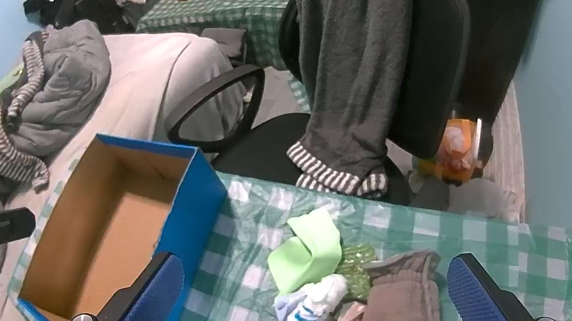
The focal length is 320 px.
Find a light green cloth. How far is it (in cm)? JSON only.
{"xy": [306, 257], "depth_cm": 38.9}
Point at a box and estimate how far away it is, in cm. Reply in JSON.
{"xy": [135, 199], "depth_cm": 48.9}
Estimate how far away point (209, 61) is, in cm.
125.3
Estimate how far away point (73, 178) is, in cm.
40.1
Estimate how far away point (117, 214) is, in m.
0.476
